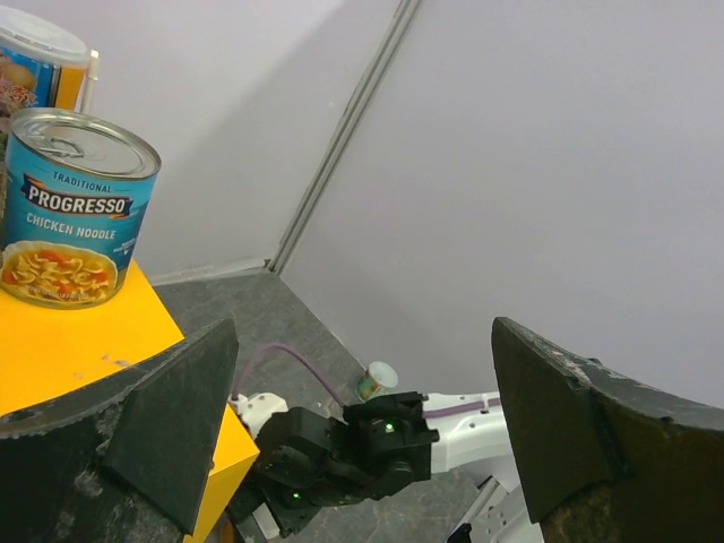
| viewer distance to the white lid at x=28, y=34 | 11.5 in |
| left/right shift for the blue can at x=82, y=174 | left 6.5 in |
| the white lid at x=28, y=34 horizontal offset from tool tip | left 8.8 in |
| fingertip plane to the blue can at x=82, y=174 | 5.1 in |
